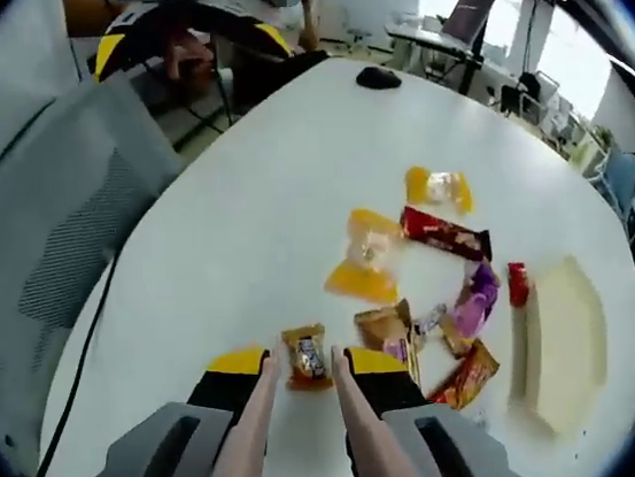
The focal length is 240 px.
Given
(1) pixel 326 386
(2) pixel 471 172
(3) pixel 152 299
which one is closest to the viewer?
(1) pixel 326 386

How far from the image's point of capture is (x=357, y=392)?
0.069 meters

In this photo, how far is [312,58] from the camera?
2.130 ft

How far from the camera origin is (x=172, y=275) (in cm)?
17.2

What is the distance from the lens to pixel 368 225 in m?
0.191

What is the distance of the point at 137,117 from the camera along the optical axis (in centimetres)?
18.2

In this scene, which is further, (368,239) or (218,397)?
(368,239)

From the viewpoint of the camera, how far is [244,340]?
5.95 inches

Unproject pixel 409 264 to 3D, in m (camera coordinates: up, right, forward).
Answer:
(-0.022, 0.076, 0.191)

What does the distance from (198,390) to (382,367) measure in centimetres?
6.8

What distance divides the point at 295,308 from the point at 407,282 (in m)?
0.089

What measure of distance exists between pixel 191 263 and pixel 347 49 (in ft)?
14.342

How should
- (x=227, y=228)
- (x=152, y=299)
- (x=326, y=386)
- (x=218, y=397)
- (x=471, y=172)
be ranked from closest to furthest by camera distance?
(x=218, y=397)
(x=326, y=386)
(x=152, y=299)
(x=227, y=228)
(x=471, y=172)

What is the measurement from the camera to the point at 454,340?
14.8 cm

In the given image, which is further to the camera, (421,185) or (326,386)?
(421,185)

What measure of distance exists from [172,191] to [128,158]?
2.65 inches

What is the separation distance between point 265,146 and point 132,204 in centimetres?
16.8

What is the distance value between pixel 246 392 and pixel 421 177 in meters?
0.239

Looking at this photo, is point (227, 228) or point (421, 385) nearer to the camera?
point (421, 385)

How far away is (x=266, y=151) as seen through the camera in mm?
260

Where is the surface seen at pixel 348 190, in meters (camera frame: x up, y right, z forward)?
(0.047, 0.030, 0.233)

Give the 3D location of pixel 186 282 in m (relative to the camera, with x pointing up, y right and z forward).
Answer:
(-0.035, -0.103, 0.170)

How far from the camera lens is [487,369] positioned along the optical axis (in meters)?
0.132
